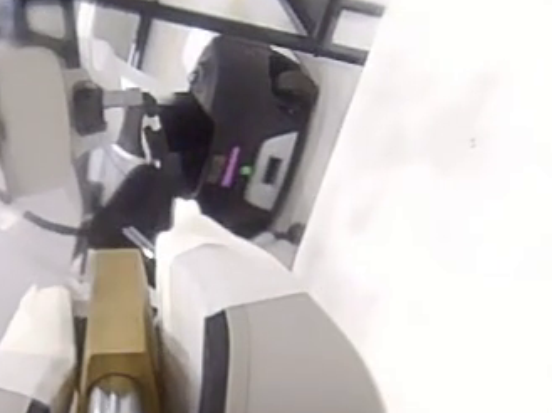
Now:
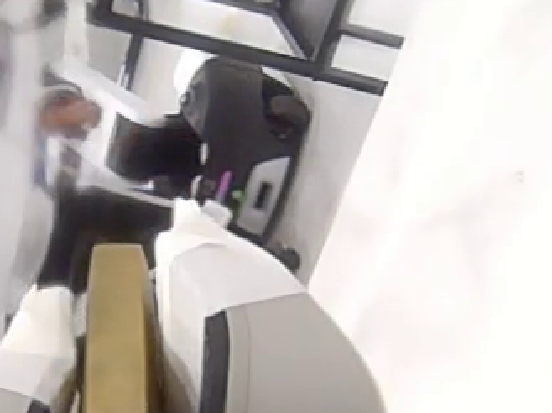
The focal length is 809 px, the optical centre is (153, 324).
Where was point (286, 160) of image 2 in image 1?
[293, 135]
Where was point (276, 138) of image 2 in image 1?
[283, 113]
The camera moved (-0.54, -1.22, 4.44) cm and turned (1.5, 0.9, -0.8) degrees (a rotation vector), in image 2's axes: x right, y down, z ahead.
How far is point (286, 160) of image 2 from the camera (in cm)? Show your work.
In image 1: (293, 135)
Lens distortion: small
With the camera's turn undone = (293, 135) rotated by (-1.5, -0.9, 0.8) degrees = (282, 160)
Disparity in x = 282 - 286 = -4 px, too small to triangulate
Depth by eye ≈ 229.6 cm
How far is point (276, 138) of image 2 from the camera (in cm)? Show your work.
In image 1: (283, 113)
Lens distortion: small
With the camera's turn undone = (283, 113) rotated by (-1.5, -0.9, 0.8) degrees = (272, 138)
Disparity in x = 272 - 276 = -4 px, too small to triangulate
Depth by eye ≈ 227.3 cm
